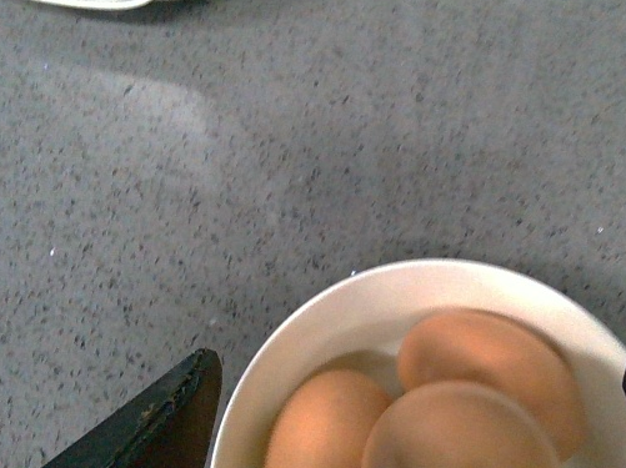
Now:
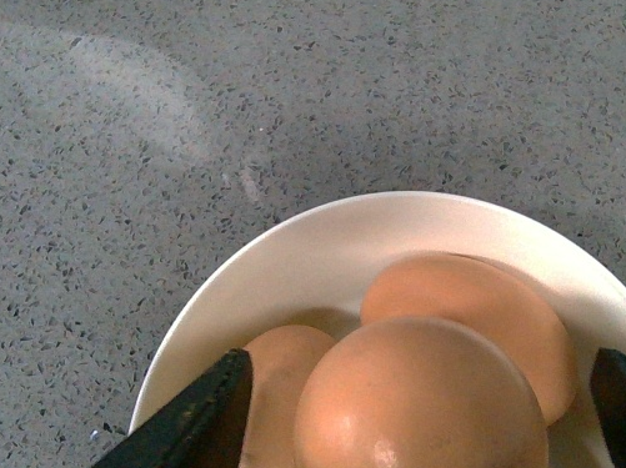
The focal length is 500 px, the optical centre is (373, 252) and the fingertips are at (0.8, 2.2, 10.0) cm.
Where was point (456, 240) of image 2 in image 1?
[480, 301]
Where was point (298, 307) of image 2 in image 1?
[340, 352]
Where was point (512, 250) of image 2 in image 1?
[527, 307]
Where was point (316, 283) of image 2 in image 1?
[356, 333]
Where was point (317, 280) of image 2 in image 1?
[357, 330]
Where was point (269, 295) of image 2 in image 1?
[315, 345]
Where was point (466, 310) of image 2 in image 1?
[489, 363]
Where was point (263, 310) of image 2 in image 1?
[310, 358]
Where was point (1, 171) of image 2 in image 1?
[65, 211]
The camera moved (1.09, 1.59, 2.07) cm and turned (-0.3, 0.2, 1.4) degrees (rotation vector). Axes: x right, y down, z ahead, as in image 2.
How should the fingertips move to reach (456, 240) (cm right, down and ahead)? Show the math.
Match in image 1: (480, 301)
Lens distortion: small
Corrected for the turn = (480, 301) rotated by (0.3, -0.2, -1.4) degrees = (479, 296)
Shift in y = 296 - 240 = 56 px
Pixels from centre = 296 - 252 = 44 px
Depth = (focal length * move down - pixels from centre * move ahead) / shift = (500 * 1.59 - 44 * 2.07) / 56 = (795 - 91.08) / 56 = 703.92 / 56 = 12.6 cm
Right of the camera = (x - centre x) * depth / focal length = (456 - 373) * 12.6 / 500 = 2.1 cm
Down from the camera = (y - centre y) * depth / focal length = (240 - 252) * 12.6 / 500 = -0.3 cm
Offset = (right, down, depth) - fingertips = (2.1, -0.3, 12.6) - (0.8, 2.2, 10.0) = (1.3, -2.5, 2.6) cm
Would closing now pinch that exact spot? no
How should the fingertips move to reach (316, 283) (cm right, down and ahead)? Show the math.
Match in image 1: (356, 333)
Lens distortion: small
Corrected for the turn = (356, 333) rotated by (0.3, -0.2, -1.4) degrees = (356, 331)
Shift in y = 331 - 283 = 48 px
Pixels from centre = 331 - 252 = 79 px
Depth = (focal length * move down - pixels from centre * move ahead) / shift = (500 * 1.59 - 79 * 2.07) / 48 = (795 - 163.53) / 48 = 631.47 / 48 = 13.2 cm
Right of the camera = (x - centre x) * depth / focal length = (316 - 373) * 13.2 / 500 = -1.5 cm
Down from the camera = (y - centre y) * depth / focal length = (283 - 252) * 13.2 / 500 = 0.8 cm
Offset = (right, down, depth) - fingertips = (-1.5, 0.8, 13.2) - (0.8, 2.2, 10.0) = (-2.3, -1.4, 3.2) cm
Would closing now pinch that exact spot? no
